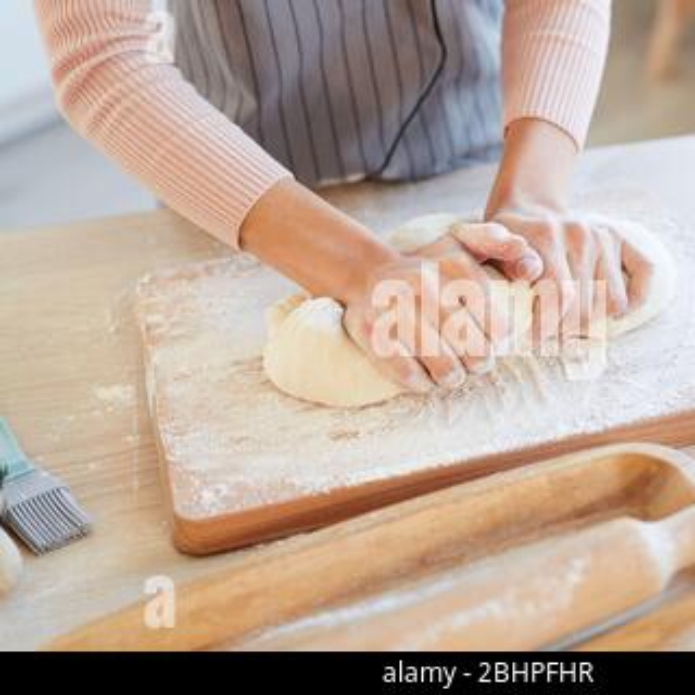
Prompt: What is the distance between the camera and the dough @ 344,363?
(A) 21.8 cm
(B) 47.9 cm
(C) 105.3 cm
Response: (C)

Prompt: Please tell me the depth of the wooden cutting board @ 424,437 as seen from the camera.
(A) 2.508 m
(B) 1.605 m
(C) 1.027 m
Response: (C)

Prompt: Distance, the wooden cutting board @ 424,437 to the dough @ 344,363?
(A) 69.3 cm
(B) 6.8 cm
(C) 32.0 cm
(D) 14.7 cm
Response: (B)

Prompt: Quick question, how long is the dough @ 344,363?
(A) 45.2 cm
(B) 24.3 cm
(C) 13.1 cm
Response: (B)

